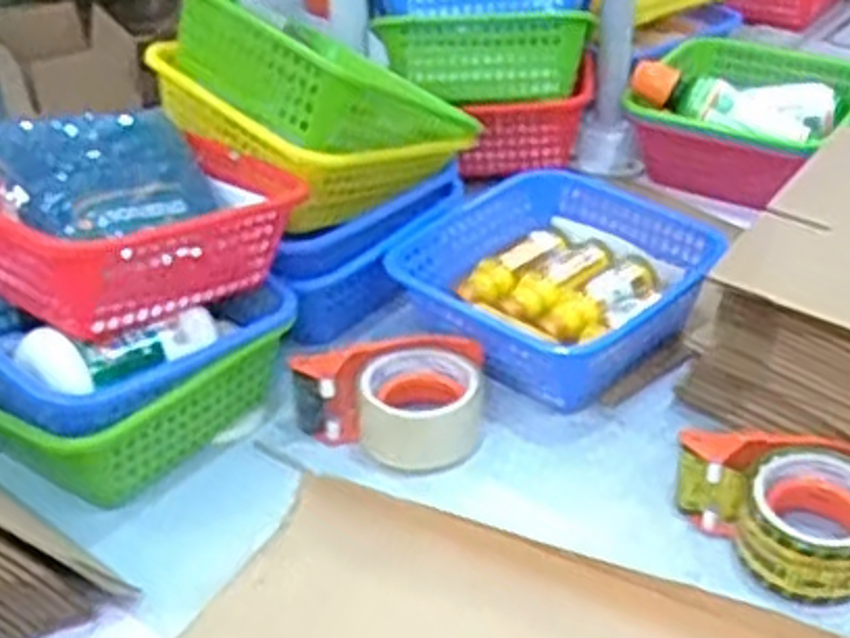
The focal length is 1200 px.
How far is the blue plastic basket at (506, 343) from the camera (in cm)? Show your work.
Edges: (494, 378), (691, 218)
Real span: about 21.7 cm
Span in the image = sqrt((691 - 494)^2 + (378 - 218)^2) = 254 px
Depth = focal length * real span / span in the image = 1200 * 21.7 / 254 = 102.5 cm
